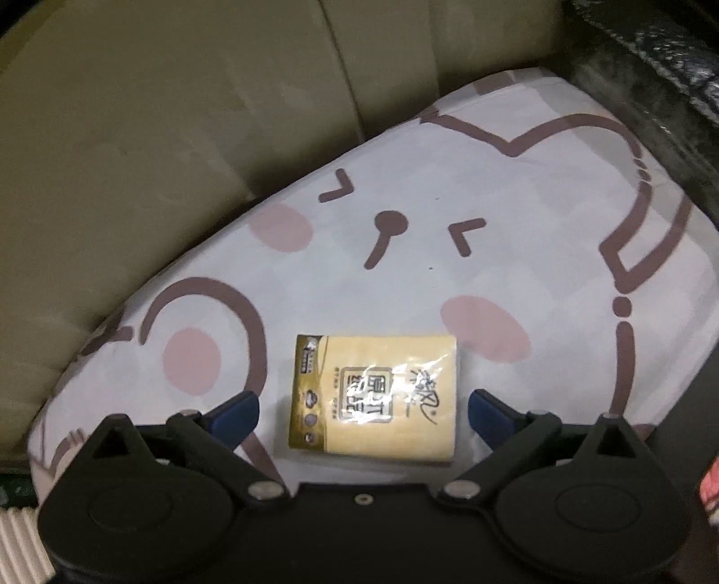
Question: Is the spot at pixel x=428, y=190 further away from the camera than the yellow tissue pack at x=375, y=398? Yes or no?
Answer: Yes.

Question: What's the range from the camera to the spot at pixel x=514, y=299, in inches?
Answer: Estimated at 6.3 in.

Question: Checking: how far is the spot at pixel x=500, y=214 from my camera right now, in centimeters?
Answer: It's roughly 17.4 cm from the lens.

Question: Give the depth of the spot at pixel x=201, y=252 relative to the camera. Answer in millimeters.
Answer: I'd say 206 mm.

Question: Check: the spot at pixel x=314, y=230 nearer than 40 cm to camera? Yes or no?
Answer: Yes.

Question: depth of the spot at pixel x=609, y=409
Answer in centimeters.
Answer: 13.0 cm or so.

